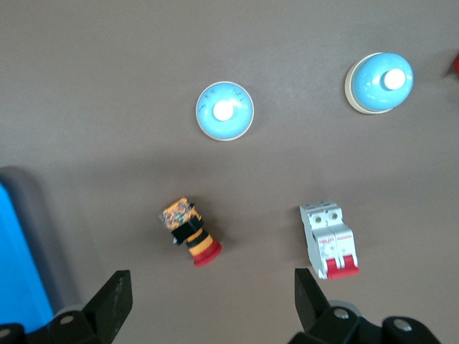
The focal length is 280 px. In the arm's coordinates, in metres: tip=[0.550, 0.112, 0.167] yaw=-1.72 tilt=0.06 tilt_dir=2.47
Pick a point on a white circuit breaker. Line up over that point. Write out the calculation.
White circuit breaker: at (330, 240)
Going straight down, the gripper lands at: (224, 199)
Gap right in the image ≈ 0.107 m
Gap up in the image ≈ -0.027 m
Image right, in the arm's axes = (cos(yaw), sin(yaw)) = (cos(-1.72), sin(-1.72)) = (-0.149, -0.989)
Image up, in the arm's axes = (-sin(yaw), cos(yaw)) = (0.989, -0.149)
Move = gap right × image right + gap up × image up = 0.107 × (-0.149, -0.989) + (-0.027) × (0.989, -0.149) = (-0.043, -0.102) m
Target = tip + move = (0.550, 0.112) + (-0.043, -0.102) = (0.507, 0.010) m
Length of the move = √((-0.043)² + (-0.102)²) = 0.111 m
Lined up before the move (within 0.02 m)? 0.111 ≥ 0.02, so no
